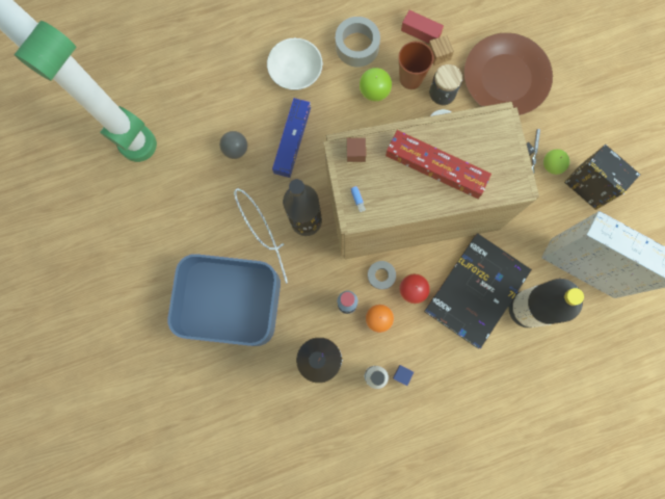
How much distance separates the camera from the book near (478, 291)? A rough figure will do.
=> 5 ft
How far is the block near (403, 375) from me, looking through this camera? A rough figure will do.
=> 5 ft
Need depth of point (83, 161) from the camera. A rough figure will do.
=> 5 ft
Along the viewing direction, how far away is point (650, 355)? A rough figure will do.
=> 5 ft
